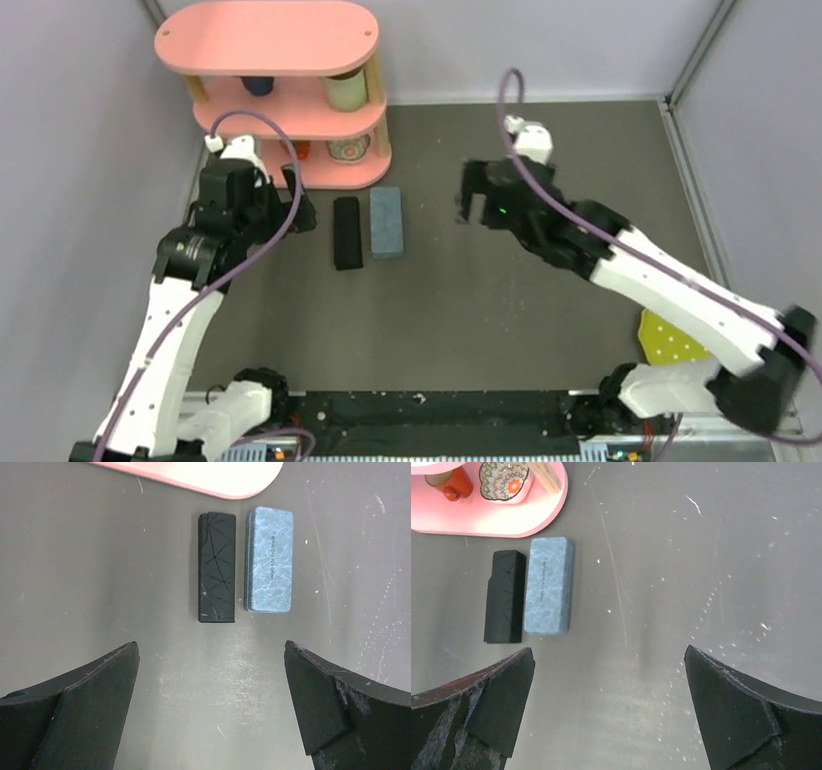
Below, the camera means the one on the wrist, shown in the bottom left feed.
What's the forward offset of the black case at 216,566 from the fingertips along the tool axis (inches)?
8.3 in

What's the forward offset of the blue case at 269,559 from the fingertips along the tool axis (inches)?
9.2 in

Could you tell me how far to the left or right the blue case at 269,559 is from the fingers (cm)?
right: 9.0 cm

